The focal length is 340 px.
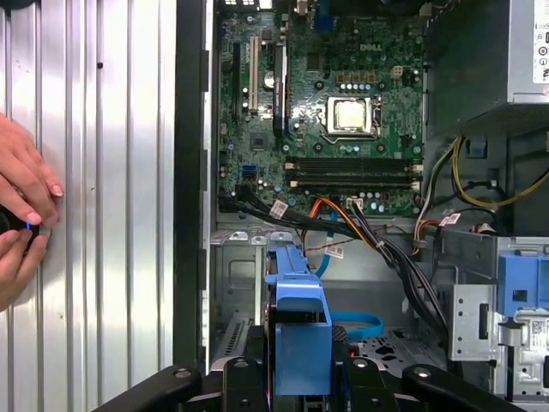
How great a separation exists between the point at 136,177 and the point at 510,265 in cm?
40.8

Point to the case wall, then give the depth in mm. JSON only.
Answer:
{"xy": [190, 171], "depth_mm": 255}

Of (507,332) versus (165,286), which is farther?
(165,286)

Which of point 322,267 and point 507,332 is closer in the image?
point 507,332

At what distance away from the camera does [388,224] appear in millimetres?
416

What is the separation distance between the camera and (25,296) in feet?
1.44

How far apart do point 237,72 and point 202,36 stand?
155 millimetres

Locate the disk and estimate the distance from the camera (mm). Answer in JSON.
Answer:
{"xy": [297, 313], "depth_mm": 128}

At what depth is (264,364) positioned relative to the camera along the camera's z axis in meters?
0.12

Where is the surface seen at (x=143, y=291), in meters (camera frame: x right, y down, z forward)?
(-0.167, 0.104, 0.437)

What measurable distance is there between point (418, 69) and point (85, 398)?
1.946 ft

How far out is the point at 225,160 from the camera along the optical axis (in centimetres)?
41.0

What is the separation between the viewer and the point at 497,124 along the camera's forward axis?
0.34 meters

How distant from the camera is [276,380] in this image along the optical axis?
0.12 m

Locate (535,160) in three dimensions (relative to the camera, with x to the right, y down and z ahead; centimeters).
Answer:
(28.7, -5.6, 36.7)

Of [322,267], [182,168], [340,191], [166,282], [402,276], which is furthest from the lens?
[166,282]

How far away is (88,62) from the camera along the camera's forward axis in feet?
1.43

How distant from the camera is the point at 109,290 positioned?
438 mm

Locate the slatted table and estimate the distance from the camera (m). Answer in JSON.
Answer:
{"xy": [112, 171], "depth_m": 0.436}

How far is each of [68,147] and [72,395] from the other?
323mm
